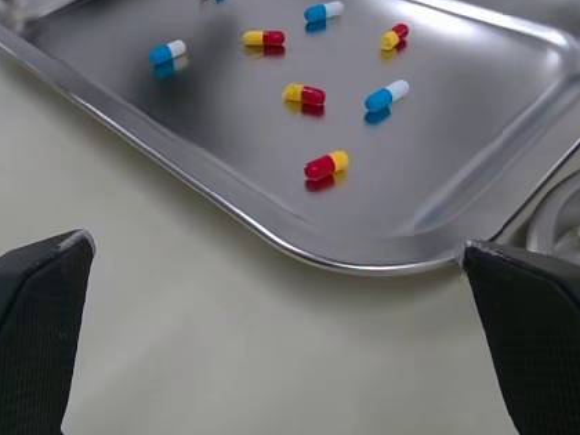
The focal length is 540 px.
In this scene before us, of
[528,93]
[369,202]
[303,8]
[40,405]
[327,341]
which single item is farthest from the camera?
[303,8]

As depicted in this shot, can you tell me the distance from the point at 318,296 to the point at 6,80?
21.8 cm

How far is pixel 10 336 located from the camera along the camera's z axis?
0.063 meters

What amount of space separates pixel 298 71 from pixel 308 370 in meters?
0.160

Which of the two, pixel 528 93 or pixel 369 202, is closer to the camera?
pixel 369 202

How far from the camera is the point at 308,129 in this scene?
0.780 ft

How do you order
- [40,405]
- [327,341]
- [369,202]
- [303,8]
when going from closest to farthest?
[40,405] < [327,341] < [369,202] < [303,8]

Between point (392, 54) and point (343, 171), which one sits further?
point (392, 54)

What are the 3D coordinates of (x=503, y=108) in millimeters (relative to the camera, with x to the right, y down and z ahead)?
(91, -47, 240)

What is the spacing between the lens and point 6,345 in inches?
2.44

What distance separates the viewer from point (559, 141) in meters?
0.188

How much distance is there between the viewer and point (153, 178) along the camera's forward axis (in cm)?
21.9

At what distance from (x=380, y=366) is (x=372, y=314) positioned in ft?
0.059

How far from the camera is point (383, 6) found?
30.5cm

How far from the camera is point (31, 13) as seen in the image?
1.021ft

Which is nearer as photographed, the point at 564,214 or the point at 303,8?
the point at 564,214

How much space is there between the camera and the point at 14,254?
0.261 ft

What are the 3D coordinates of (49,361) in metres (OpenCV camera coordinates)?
(-0.035, 0.021, 0.076)

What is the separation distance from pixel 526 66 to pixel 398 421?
0.186 metres

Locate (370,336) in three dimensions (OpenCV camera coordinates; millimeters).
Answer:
(24, 36, 167)

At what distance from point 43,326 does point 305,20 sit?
0.834 feet

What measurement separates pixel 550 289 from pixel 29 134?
0.236 m

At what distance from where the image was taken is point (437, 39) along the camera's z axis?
11.00 inches
